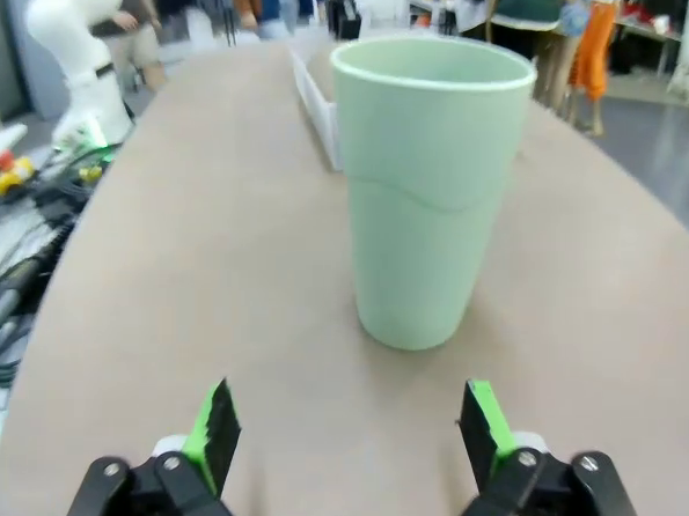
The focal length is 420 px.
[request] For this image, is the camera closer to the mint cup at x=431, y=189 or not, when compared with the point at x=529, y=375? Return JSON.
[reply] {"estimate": true}
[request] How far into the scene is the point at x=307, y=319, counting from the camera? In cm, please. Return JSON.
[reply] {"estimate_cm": 26.3}
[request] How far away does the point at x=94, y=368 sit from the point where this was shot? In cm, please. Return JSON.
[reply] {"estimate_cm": 23.4}
